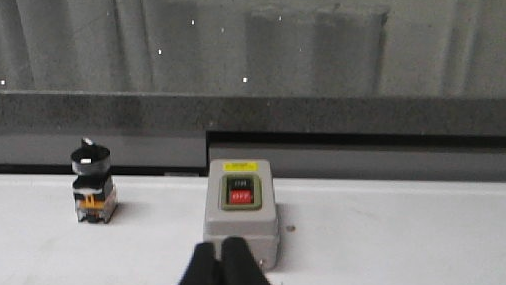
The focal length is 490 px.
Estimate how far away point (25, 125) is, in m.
0.52
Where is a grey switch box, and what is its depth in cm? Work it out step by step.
Position in the image: (240, 199)
Edges: (205, 210), (277, 215)
Span in the image = sqrt((277 - 205)^2 + (215 - 210)^2) = 72 px
Real span ≈ 5.7 cm
Distance from the camera = focal length * real span / span in the image = 490 * 5.7 / 72 = 38.8 cm
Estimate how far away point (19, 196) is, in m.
0.50
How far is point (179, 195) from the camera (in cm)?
50.2
